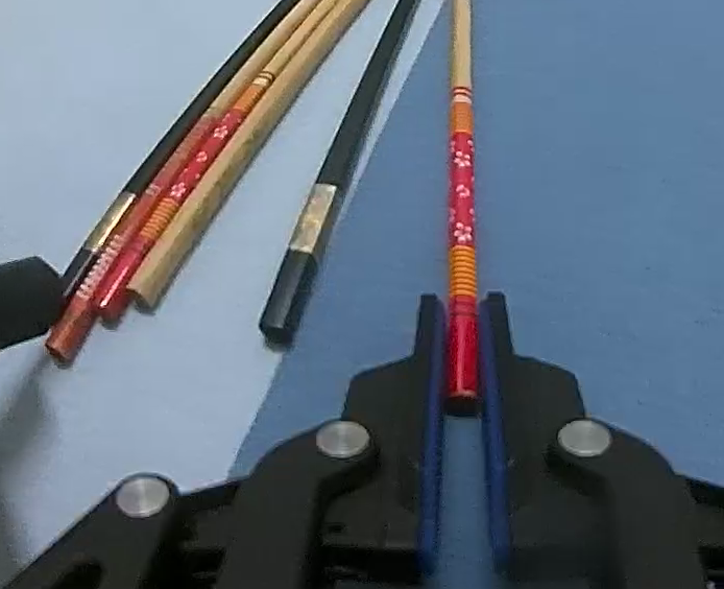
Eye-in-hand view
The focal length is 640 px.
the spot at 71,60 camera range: 22.0 cm.
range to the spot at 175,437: 12.8 cm.
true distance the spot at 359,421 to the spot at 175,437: 5.5 cm.
